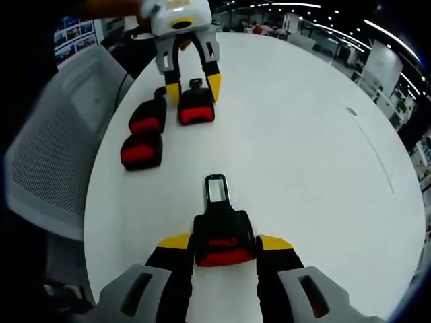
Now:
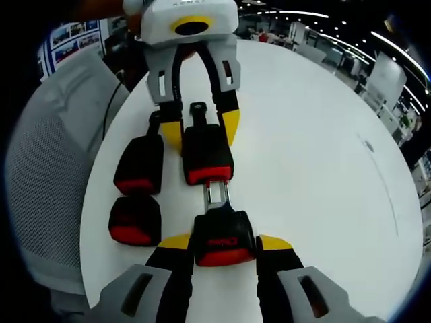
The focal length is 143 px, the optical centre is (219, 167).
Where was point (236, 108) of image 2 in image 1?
[217, 72]
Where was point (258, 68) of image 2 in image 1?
[248, 55]
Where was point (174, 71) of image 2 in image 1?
[174, 51]
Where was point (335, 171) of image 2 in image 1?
[313, 125]
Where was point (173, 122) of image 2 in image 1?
[173, 83]
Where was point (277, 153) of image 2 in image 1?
[257, 108]
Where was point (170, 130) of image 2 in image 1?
[171, 91]
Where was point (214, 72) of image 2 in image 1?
[201, 50]
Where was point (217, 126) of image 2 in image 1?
[207, 89]
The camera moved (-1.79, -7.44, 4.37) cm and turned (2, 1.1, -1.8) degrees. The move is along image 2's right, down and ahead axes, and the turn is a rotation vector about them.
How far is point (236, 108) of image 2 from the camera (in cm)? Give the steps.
Same point in image 1: (217, 72)
Lens distortion: too large to triangulate
Depth by eye ≈ 15.7 cm
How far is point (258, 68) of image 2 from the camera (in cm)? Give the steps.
Same point in image 1: (248, 55)
Lens distortion: too large to triangulate
Depth by eye ≈ 40.5 cm
